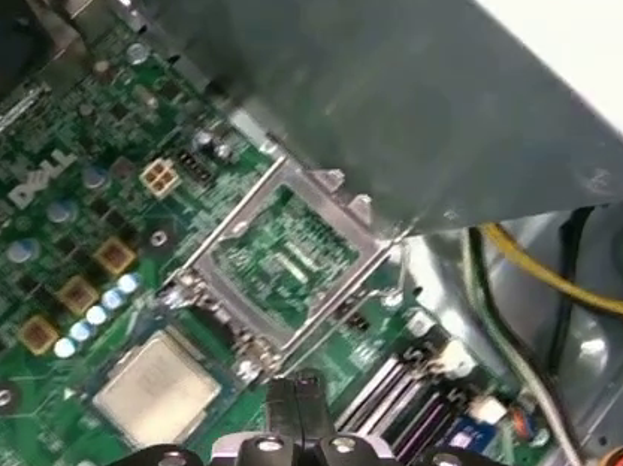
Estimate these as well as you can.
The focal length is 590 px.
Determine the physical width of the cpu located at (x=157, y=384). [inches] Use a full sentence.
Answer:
The cpu located at (x=157, y=384) is roughly 1.4 in across.
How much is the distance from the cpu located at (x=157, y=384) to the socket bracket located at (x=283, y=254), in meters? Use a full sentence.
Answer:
The direct distance between the cpu located at (x=157, y=384) and the socket bracket located at (x=283, y=254) works out to 0.063 m.
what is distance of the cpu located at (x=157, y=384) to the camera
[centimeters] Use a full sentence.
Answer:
Along the camera's viewing axis, the cpu located at (x=157, y=384) is 20.1 cm out.
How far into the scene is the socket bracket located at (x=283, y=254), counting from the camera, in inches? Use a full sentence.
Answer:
The socket bracket located at (x=283, y=254) sits 8.6 in from the camera.
